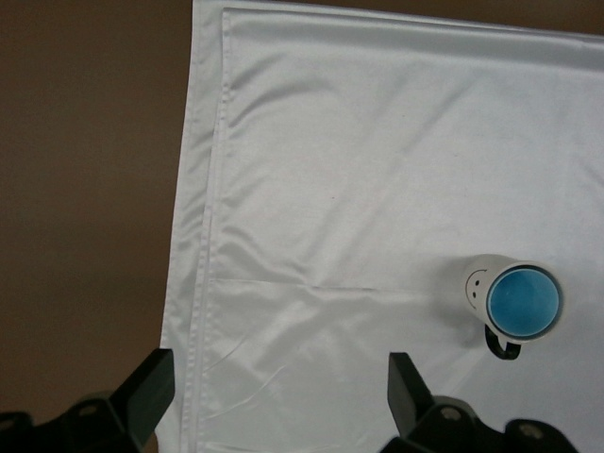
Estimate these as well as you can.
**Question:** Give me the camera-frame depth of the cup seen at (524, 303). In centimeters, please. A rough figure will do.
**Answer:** roughly 41 cm

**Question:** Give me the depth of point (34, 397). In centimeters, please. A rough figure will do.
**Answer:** roughly 53 cm

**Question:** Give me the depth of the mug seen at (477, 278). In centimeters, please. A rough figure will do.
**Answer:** roughly 44 cm

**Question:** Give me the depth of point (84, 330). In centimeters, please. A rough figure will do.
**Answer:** roughly 52 cm

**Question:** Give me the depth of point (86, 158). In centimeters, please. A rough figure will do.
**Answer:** roughly 50 cm

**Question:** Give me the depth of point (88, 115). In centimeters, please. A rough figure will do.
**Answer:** roughly 50 cm

